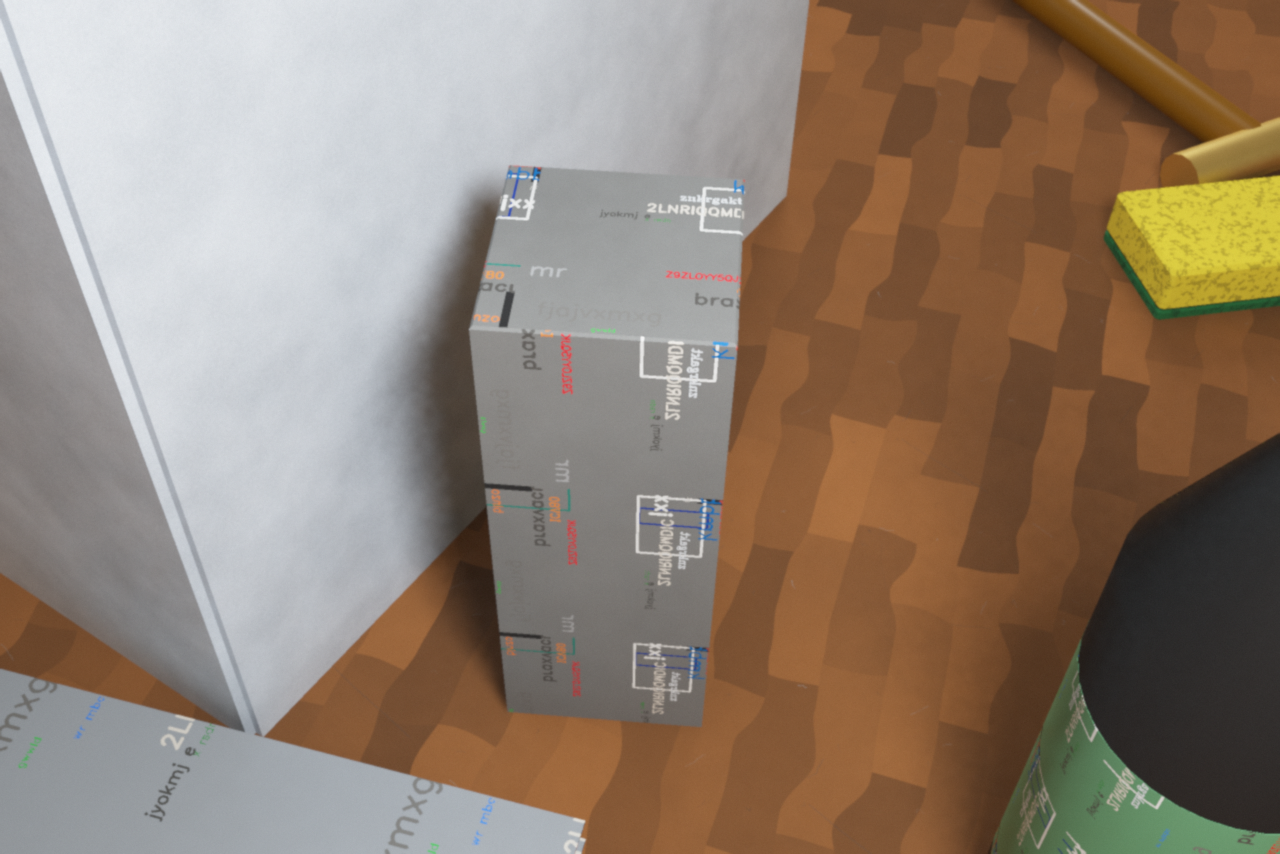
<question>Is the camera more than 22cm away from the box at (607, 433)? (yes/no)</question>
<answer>Yes.</answer>
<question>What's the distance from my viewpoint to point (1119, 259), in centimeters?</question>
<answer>Approx. 69.1cm.</answer>
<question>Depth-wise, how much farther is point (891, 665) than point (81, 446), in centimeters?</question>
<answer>Approx. 11.7cm.</answer>
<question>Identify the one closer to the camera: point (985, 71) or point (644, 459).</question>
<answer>Point (644, 459).</answer>
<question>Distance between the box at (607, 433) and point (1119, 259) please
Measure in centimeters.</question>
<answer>Approx. 39.7cm.</answer>
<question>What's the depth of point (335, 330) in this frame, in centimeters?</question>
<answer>Approx. 43.4cm.</answer>
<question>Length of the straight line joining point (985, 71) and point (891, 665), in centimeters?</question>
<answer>Approx. 42.9cm.</answer>
